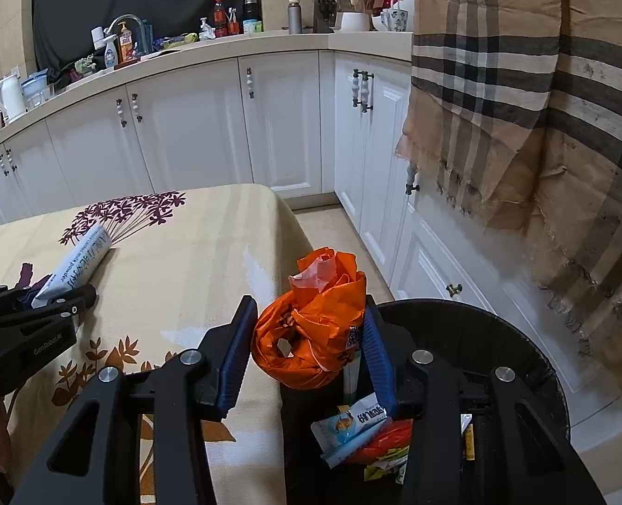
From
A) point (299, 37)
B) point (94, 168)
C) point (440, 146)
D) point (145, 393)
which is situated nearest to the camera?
point (145, 393)

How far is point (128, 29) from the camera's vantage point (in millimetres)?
937

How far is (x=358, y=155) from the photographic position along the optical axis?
882mm

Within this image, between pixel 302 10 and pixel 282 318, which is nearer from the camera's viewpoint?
pixel 282 318

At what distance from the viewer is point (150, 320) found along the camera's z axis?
170 mm

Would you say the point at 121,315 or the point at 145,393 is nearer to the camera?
the point at 145,393

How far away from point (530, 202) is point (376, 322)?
28.1 centimetres

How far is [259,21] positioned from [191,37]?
378mm

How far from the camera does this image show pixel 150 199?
0.29 m

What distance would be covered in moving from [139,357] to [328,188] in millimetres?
1190

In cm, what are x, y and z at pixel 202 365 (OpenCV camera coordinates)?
(-3.2, 3.4, 7.5)

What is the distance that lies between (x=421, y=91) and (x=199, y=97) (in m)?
0.81

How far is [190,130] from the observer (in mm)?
945

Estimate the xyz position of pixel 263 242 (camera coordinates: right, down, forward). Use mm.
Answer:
(-38, -8, 226)

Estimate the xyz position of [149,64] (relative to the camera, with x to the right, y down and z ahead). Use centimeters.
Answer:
(-56.6, -64.1, 71.2)

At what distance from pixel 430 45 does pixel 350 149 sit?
0.63m

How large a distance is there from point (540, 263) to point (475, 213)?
0.12 m

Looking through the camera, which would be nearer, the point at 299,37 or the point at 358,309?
the point at 358,309

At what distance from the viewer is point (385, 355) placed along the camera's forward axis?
3.22 inches

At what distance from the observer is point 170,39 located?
1.05 m

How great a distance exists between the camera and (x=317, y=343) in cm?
10.5

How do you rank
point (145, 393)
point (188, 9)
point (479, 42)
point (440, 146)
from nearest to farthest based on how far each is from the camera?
point (145, 393)
point (479, 42)
point (440, 146)
point (188, 9)

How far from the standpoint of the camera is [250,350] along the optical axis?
10.6 cm
